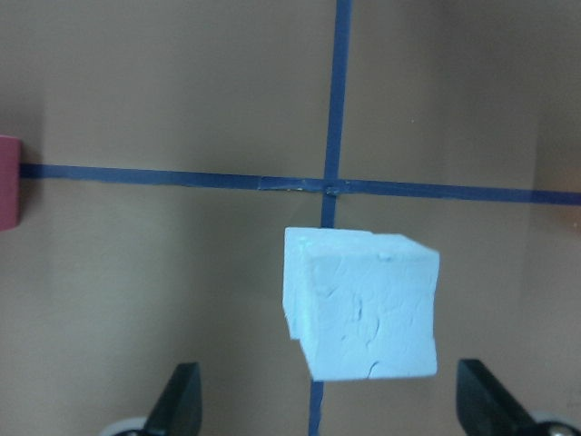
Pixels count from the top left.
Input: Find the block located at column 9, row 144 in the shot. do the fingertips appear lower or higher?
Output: lower
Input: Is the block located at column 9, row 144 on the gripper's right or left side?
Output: left
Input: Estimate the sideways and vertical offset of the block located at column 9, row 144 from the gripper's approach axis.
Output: 20.8 centimeters left; 9.5 centimeters up
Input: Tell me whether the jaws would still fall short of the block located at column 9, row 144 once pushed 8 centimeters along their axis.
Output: yes
